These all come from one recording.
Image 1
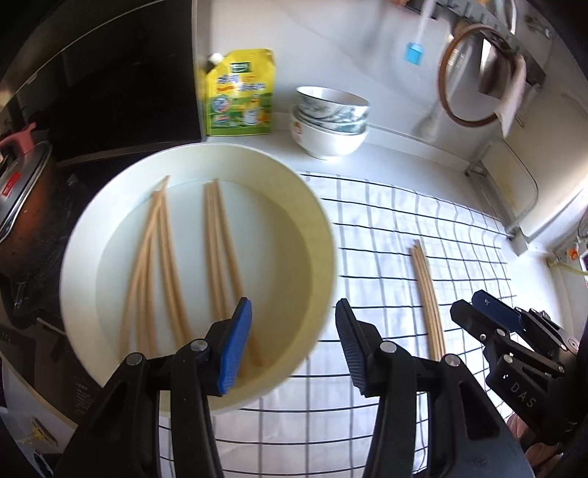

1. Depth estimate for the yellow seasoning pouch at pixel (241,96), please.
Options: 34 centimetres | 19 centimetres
34 centimetres
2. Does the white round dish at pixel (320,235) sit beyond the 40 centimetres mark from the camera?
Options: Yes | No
No
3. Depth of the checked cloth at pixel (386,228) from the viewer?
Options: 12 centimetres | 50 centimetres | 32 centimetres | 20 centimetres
32 centimetres
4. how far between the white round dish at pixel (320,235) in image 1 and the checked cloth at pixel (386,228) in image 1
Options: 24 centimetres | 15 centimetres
15 centimetres
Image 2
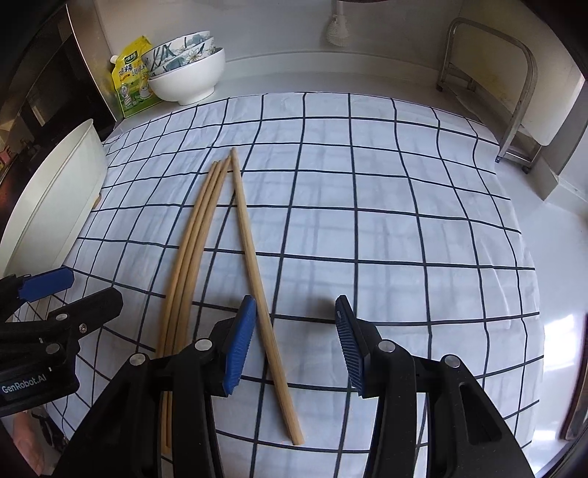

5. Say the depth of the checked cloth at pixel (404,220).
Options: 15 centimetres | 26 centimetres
15 centimetres
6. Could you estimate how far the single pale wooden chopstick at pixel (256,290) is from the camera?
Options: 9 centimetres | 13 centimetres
13 centimetres
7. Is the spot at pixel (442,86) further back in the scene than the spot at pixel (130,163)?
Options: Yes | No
Yes
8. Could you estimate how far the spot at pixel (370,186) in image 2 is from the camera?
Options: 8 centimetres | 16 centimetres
16 centimetres
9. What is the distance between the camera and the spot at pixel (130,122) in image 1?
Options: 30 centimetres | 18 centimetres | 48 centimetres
30 centimetres
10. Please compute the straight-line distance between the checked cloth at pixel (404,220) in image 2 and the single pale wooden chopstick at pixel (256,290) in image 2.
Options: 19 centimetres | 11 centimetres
11 centimetres
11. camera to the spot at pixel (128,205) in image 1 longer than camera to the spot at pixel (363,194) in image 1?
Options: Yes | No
No
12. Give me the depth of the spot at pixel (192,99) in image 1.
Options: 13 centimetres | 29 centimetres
29 centimetres
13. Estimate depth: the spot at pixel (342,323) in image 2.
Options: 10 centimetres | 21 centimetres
10 centimetres
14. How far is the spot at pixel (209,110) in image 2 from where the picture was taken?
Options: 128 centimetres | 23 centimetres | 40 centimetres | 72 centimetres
23 centimetres
